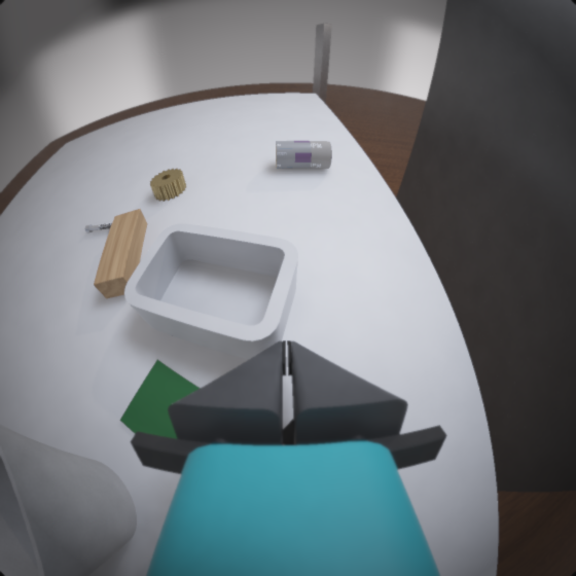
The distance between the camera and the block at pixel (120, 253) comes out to 0.167 meters.
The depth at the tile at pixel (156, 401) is 0.127 meters.
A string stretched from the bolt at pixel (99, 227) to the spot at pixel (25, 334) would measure 0.138 meters.
